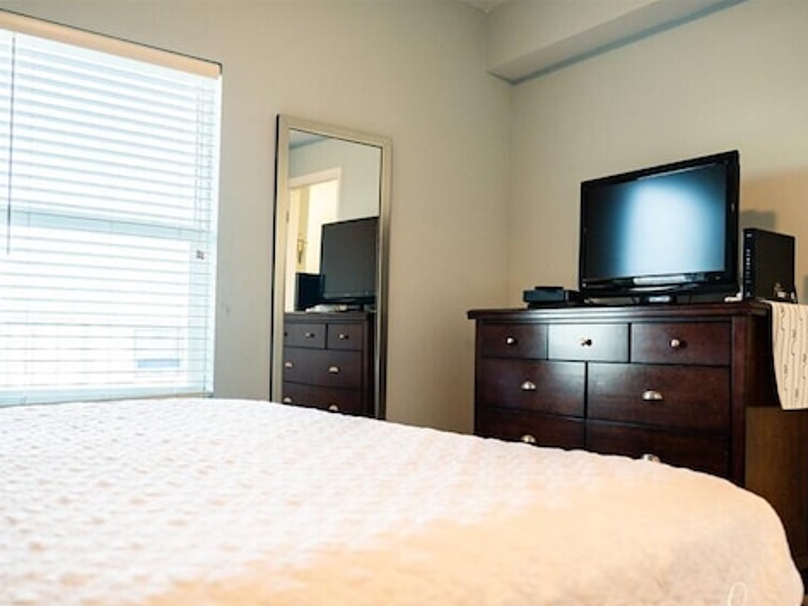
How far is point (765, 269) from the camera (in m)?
2.434
